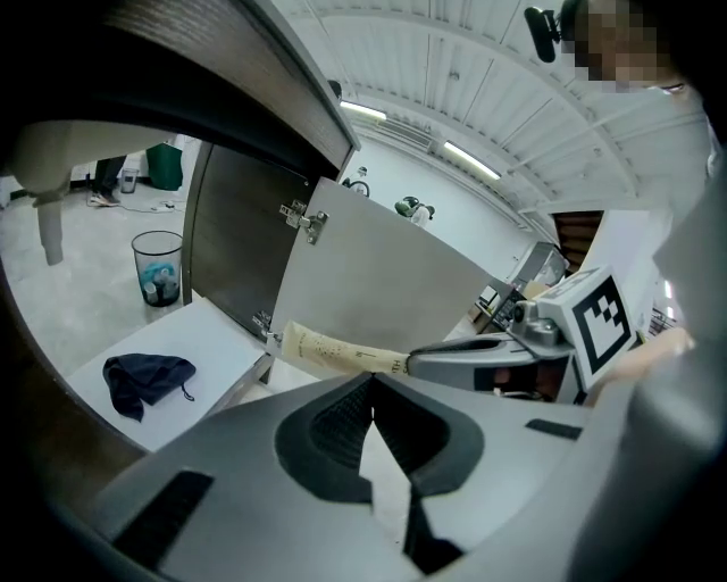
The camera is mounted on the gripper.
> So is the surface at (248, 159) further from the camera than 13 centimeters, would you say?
yep
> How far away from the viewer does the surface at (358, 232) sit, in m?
approximately 0.283 meters
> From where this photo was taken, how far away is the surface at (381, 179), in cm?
approximately 364.0 centimeters
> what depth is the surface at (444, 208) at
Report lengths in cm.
approximately 363.4 centimeters
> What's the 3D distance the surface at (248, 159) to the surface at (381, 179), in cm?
approximately 414.1 centimeters
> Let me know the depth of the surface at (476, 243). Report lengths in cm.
approximately 374.7 centimeters
